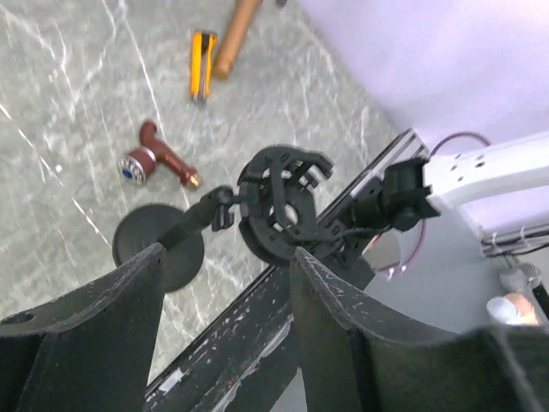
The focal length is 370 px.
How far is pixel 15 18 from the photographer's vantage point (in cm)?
43.4

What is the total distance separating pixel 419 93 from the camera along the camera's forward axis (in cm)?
75.7

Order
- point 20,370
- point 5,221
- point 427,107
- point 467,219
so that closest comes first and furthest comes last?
point 20,370
point 5,221
point 427,107
point 467,219

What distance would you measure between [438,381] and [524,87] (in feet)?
2.46

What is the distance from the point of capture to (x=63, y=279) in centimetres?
37.3

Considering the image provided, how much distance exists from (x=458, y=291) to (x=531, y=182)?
335 millimetres

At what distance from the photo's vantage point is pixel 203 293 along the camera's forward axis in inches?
17.83

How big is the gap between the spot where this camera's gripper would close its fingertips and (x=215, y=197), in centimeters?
15.2

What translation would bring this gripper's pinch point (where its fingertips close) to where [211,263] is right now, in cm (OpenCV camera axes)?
(-6.3, 5.6, 32.3)

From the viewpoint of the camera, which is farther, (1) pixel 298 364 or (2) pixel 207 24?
(2) pixel 207 24

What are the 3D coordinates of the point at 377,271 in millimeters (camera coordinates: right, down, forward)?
(166, 107, 620)

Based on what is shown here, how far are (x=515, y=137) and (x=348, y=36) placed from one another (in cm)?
36.8

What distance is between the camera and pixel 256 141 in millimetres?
578

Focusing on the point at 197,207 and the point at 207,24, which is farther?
the point at 207,24

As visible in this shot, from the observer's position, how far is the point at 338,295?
9.4cm

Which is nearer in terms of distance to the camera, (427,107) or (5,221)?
(5,221)

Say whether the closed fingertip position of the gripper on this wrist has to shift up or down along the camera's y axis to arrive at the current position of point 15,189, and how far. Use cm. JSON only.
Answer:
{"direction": "up", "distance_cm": 3.7}

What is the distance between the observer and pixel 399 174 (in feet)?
1.74

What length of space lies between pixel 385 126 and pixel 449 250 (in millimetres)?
275

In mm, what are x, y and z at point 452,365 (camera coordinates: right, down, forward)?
(20, 18, 42)

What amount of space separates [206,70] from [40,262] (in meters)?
0.35

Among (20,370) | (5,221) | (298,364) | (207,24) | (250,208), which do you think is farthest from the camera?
(207,24)

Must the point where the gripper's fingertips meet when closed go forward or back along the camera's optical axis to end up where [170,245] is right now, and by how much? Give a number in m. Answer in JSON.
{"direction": "forward", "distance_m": 0.262}

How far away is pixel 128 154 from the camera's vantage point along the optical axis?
1.389ft

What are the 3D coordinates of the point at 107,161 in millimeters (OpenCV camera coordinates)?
(-206, -55, 440)

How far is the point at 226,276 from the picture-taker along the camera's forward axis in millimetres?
477

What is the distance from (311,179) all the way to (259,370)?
25.6 centimetres
